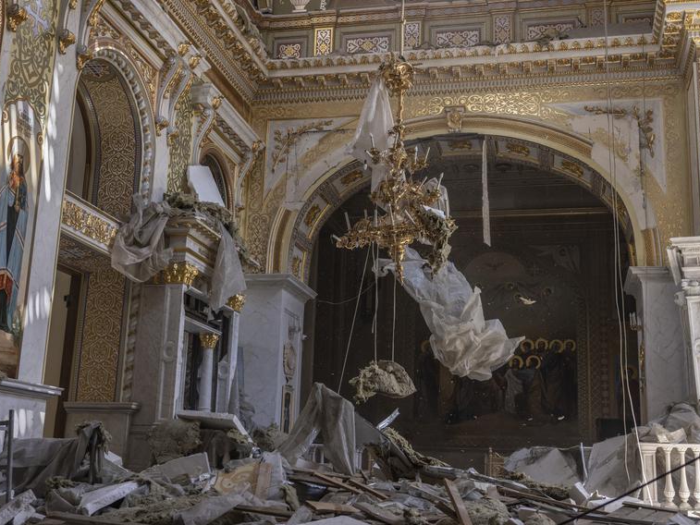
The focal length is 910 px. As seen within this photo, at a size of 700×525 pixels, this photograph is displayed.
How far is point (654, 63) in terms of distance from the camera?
13167 millimetres

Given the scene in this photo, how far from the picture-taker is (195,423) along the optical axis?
9.01 meters

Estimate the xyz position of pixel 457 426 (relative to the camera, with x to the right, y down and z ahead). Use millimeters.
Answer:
(2150, 3290, 18222)

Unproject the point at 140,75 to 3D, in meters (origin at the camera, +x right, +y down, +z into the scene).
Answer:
(-2.56, -2.29, 11.15)

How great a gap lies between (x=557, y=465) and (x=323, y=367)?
7.33 meters

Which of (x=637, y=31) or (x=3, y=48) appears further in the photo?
(x=637, y=31)

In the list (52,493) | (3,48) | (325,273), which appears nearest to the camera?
(52,493)

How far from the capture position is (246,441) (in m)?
8.77

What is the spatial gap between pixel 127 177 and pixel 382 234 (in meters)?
3.73

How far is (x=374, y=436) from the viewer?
28.5 ft

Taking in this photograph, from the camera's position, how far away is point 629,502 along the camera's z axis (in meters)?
7.61

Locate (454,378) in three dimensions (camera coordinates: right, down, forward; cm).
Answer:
(213, 236, 1852)

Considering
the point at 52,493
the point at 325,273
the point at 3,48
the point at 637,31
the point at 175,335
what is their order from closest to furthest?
the point at 52,493
the point at 3,48
the point at 175,335
the point at 637,31
the point at 325,273

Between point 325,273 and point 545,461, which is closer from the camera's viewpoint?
point 545,461

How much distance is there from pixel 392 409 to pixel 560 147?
7.51 m

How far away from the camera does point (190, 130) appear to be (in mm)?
12422

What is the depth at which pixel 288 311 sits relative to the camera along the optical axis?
1408 centimetres

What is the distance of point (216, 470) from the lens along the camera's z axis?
329 inches

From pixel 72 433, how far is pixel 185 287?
6.91ft

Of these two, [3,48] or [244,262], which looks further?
[244,262]

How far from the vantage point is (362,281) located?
17155mm

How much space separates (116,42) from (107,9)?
1.26ft

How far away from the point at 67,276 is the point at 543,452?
6.84 meters
